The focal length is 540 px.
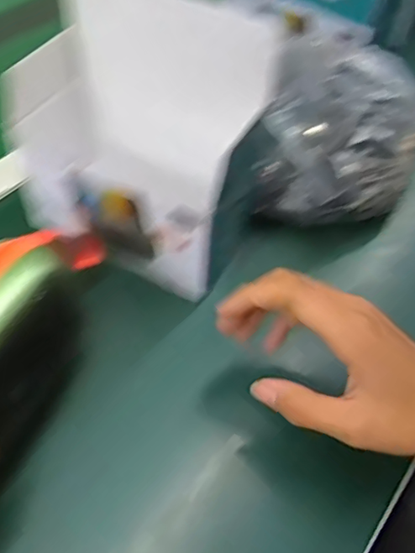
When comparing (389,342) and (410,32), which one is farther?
(410,32)

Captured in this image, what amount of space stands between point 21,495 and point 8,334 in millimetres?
184

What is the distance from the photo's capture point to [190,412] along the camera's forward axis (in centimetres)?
46.2

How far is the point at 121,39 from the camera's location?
391mm

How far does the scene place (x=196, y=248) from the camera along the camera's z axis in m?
0.38

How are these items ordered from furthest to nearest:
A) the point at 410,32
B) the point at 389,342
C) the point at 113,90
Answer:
the point at 410,32 → the point at 113,90 → the point at 389,342

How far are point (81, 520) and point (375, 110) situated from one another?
0.41 m

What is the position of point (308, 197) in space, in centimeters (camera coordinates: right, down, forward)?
(8.5, -6.7, 44.7)

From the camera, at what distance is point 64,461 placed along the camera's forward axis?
0.45 m

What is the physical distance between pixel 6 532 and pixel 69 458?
0.211 feet

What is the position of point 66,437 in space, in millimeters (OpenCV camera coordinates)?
(-113, 128, 452)

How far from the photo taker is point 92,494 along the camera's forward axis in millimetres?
454

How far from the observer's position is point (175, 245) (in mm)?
392

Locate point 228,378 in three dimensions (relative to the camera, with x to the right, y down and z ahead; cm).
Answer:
(1.8, 8.3, 45.7)

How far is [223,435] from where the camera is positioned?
0.46m

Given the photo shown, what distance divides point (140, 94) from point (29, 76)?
0.320 feet

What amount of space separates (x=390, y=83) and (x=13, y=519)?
0.46 meters

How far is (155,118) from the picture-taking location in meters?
0.43

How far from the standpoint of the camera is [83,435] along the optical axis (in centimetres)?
45.5

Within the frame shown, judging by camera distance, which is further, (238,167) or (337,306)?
(238,167)

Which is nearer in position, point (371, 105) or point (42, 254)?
point (42, 254)

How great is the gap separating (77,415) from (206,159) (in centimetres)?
23.5

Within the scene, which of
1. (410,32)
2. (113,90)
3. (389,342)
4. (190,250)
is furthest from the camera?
(410,32)
